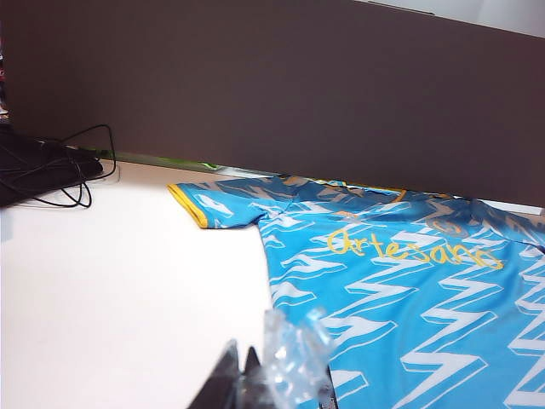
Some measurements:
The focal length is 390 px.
Point (117, 107) has a depth from the camera of 69.1 cm.
From where the picture was taken, point (175, 227) is about 53.4 cm away.
The range from the camera to point (404, 360) is 36.8 cm.
From the look of it, point (68, 192) is 57.9 cm from the camera.
Ranking point (124, 294) and point (509, 80) by depth, the farther comes out as point (509, 80).
The camera is separated from point (242, 132) by 72.4 cm.
